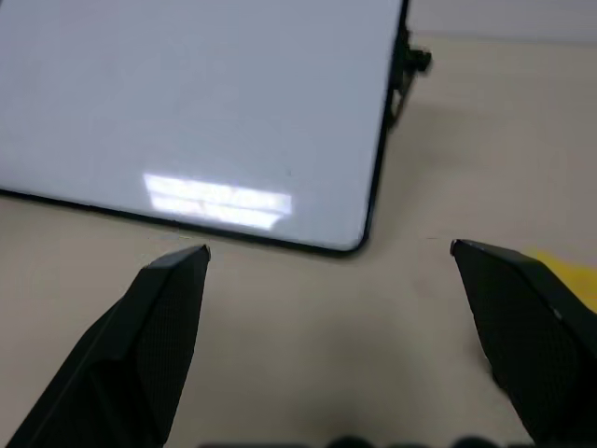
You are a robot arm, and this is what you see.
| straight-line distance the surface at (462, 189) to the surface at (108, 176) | 8.4 inches. |
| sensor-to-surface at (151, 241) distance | 8.0 inches. |
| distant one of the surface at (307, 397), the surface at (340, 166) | The surface at (340, 166). |
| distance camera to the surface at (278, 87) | 8.0 inches. |
